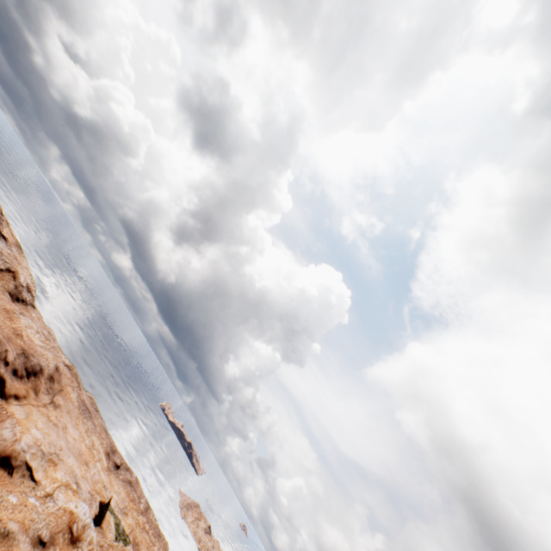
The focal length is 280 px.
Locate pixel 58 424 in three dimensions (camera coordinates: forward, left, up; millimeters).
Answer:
(25984, 20422, -14088)

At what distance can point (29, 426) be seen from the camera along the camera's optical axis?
2148 cm

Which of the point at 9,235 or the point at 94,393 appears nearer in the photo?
the point at 9,235

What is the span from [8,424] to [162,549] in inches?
1454

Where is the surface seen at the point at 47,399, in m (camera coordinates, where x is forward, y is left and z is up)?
(26.31, 21.75, -11.80)

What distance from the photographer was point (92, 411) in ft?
120

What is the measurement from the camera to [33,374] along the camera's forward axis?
2388 cm

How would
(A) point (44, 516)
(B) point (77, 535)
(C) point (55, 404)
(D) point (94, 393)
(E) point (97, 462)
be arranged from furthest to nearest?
1. (D) point (94, 393)
2. (E) point (97, 462)
3. (C) point (55, 404)
4. (B) point (77, 535)
5. (A) point (44, 516)

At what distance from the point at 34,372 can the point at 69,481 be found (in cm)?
959

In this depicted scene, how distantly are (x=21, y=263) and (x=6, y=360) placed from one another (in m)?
17.4

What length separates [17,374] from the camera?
21.7 meters

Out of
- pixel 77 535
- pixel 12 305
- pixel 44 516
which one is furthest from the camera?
pixel 12 305

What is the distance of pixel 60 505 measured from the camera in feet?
65.3

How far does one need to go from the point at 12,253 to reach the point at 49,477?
77.5 ft

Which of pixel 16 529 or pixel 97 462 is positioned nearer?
pixel 16 529

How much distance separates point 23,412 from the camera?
71.4 ft

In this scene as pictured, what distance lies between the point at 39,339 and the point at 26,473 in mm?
13772

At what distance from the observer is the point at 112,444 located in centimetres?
4031

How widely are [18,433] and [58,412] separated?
25.4 ft

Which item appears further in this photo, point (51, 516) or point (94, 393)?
point (94, 393)

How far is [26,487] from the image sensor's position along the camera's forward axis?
19141mm

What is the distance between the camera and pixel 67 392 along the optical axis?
97.1 feet

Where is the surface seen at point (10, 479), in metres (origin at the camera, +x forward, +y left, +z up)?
(18.55, 17.82, -13.71)
